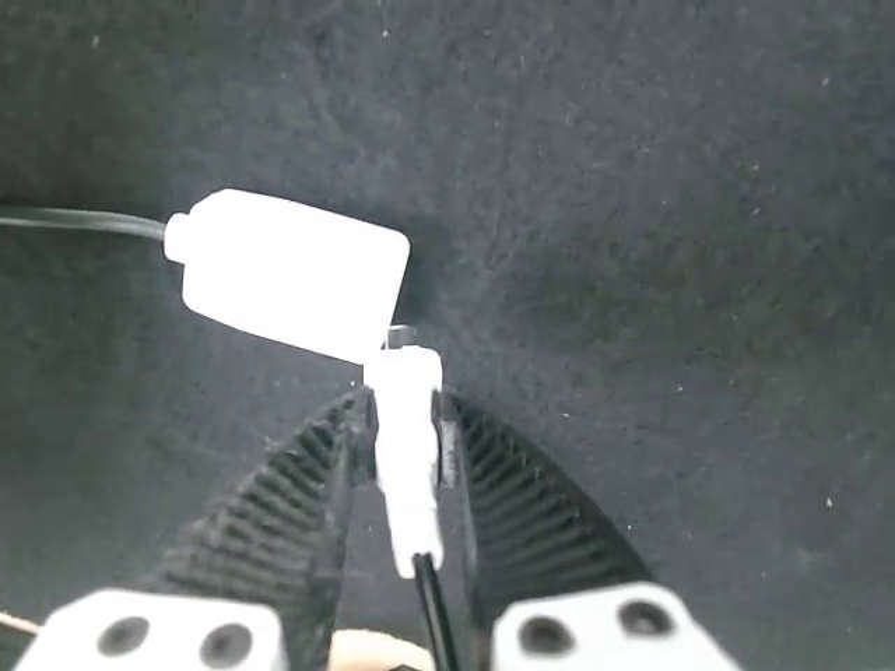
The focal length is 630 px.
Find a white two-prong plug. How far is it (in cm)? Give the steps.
Location: (403, 453)
Edges: (376, 462), (440, 461)
Size in the image = sqrt((440 - 376)**2 + (462 - 461)**2) = 64 px
Actual size ~ 1.2 cm
Depth = focal length * actual size / size in the image = 630 * 1.2 / 64 = 11.8 cm
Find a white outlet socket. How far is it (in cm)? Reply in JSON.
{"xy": [291, 273], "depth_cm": 14.1}
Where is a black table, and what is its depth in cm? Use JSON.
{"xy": [671, 210], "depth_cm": 15.1}
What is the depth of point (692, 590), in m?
0.20
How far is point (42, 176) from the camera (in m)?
0.15
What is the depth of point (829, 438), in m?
0.17
